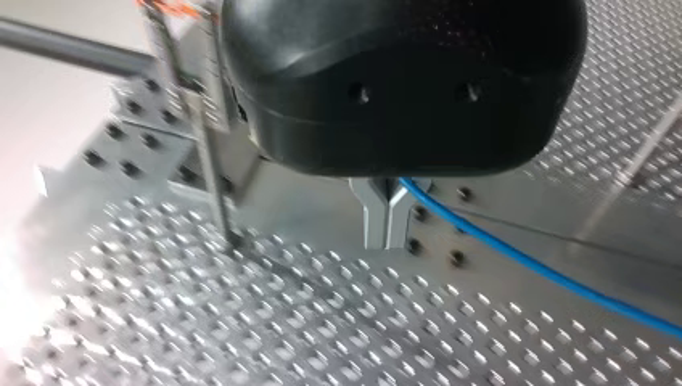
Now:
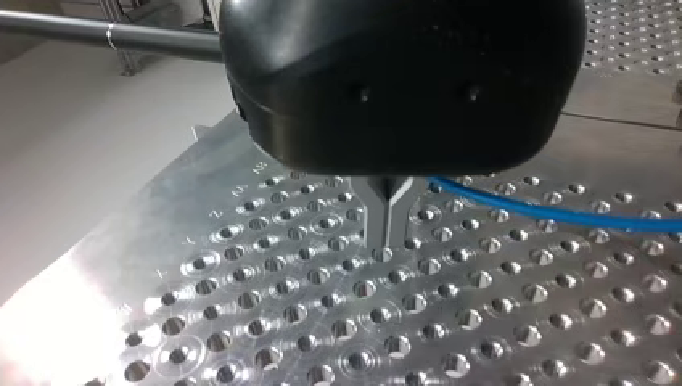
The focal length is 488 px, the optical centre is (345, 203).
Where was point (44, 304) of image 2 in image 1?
out of view
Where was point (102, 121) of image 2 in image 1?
out of view
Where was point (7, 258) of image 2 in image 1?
out of view
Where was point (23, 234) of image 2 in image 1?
out of view
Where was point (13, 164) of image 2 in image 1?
out of view
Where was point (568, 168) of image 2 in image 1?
[330, 235]
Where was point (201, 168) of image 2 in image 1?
[44, 231]
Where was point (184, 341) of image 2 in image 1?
out of view
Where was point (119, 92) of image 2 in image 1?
out of view
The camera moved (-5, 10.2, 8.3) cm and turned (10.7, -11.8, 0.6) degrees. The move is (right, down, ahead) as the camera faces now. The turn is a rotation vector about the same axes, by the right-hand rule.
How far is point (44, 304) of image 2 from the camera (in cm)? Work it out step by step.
Same point in image 1: out of view, so can't triangulate
Estimated depth ≈ 19.4 cm
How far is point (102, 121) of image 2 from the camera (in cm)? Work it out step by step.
Same point in image 1: out of view, so can't triangulate
Estimated depth ≈ 176.8 cm
